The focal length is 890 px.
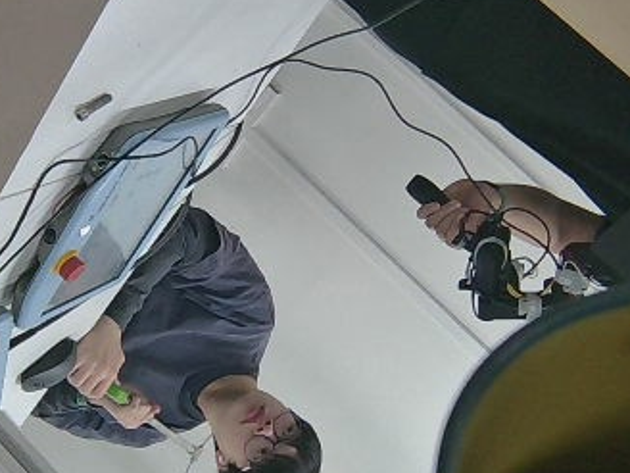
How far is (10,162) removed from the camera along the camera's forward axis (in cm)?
50.2

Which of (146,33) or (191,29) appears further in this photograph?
(191,29)

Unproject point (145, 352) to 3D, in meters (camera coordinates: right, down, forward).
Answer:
(-0.331, 0.227, 1.715)

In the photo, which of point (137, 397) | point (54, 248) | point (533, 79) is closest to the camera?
point (54, 248)

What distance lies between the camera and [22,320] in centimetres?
99.0

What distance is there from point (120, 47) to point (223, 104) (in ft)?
1.148

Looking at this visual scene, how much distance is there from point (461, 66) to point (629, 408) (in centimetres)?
126.8

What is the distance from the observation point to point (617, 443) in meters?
0.156

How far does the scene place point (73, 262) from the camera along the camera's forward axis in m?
0.944

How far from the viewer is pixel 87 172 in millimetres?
895

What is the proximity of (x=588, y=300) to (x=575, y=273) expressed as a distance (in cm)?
96.5

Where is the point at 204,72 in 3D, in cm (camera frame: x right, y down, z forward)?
(-11.9, -17.6, 96.5)

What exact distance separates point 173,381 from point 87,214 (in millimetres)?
895

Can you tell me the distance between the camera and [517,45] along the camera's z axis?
1.316 metres

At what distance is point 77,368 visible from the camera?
141.9 centimetres

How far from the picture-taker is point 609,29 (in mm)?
948

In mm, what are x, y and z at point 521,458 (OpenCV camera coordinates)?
(34, 37, 152)

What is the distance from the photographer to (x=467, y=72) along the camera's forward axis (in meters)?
1.375

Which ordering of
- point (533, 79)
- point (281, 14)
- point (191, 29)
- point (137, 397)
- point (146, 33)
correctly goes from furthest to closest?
point (137, 397)
point (533, 79)
point (281, 14)
point (191, 29)
point (146, 33)

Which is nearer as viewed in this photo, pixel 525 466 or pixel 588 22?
pixel 525 466

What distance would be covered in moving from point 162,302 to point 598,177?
807 millimetres

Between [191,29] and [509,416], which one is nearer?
[509,416]

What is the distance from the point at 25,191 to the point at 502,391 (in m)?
0.750
